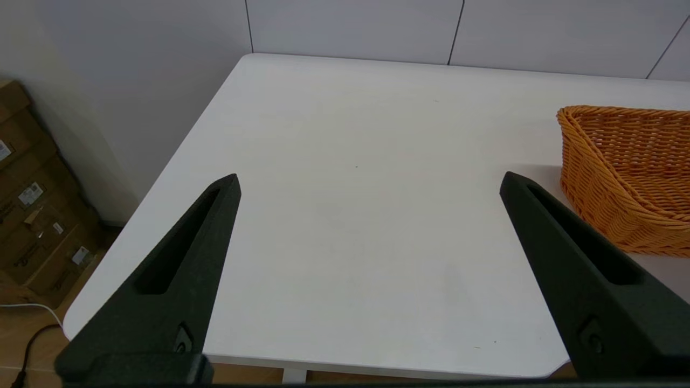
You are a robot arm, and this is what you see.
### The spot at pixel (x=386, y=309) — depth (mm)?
Around 316mm

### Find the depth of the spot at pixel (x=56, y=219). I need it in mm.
Around 1010mm

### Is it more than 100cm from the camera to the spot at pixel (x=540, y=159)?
No

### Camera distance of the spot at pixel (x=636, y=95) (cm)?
Around 67.0cm

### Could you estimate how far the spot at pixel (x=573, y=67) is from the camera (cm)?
Around 70.7cm

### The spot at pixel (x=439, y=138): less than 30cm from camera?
No

